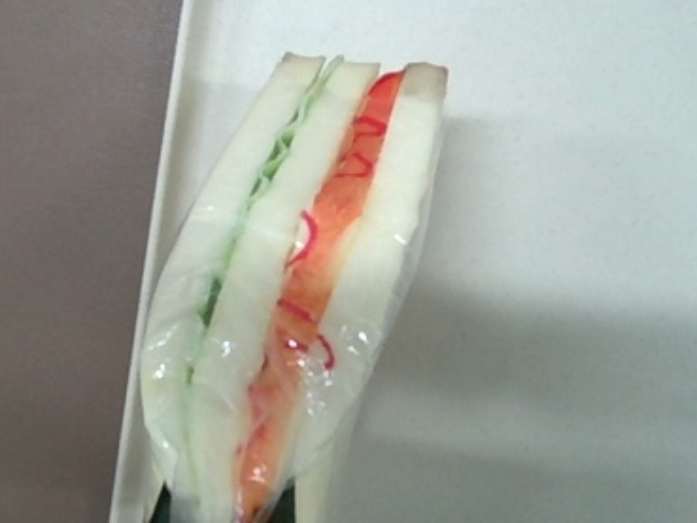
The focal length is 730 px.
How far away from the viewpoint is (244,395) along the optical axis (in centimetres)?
13.0

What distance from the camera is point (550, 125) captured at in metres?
0.236

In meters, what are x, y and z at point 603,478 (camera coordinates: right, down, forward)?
(0.084, 0.072, 0.251)

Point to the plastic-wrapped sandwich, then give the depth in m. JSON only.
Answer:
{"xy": [295, 289], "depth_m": 0.139}

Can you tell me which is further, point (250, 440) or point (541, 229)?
point (541, 229)

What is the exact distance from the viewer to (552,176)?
0.238 m

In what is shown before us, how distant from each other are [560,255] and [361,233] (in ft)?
0.382

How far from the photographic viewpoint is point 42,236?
0.834 ft

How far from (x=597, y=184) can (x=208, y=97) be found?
0.128 m

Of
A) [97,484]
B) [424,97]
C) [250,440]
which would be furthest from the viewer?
[97,484]

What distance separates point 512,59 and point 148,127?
0.122m

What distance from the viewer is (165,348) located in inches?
5.25

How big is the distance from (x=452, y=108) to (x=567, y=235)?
2.16 inches

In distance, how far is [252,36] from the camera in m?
0.237

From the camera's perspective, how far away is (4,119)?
250mm

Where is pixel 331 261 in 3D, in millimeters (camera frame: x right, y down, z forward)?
(-4, 0, 142)

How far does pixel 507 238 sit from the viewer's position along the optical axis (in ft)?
0.792

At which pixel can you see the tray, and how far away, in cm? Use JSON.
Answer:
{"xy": [624, 176], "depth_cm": 23.7}

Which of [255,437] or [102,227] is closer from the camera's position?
[255,437]
